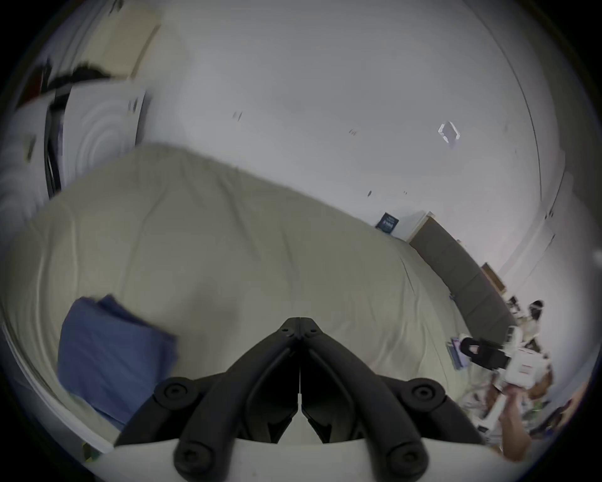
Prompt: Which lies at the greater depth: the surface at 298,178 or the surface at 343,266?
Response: the surface at 298,178

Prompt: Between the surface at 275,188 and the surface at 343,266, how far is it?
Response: ~65.5 centimeters

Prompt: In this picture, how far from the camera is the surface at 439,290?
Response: ~81.7 centimeters

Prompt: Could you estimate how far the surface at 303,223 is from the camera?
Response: ~80.1 centimeters

